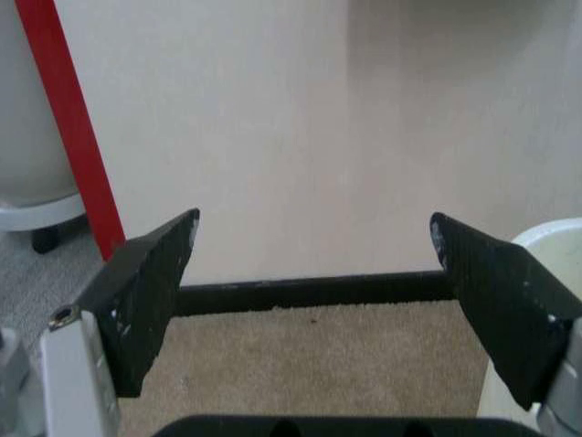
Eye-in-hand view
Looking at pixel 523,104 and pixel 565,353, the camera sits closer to pixel 565,353.
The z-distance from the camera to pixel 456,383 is 46 cm.
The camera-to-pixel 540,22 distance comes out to 40 cm.
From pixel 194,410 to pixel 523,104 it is 60 cm.
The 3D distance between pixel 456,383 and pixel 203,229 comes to 45 cm.
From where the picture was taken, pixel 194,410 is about 46 cm away.
